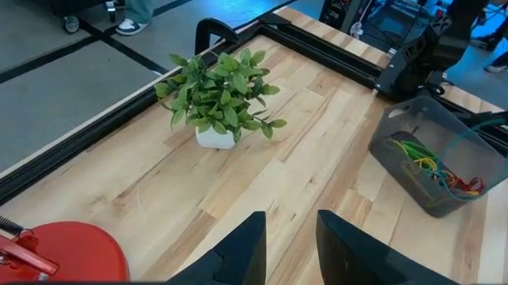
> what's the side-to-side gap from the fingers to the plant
Left 3.1 inches
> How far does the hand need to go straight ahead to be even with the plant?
About 12.1 inches
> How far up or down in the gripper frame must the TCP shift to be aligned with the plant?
Up 0.6 inches
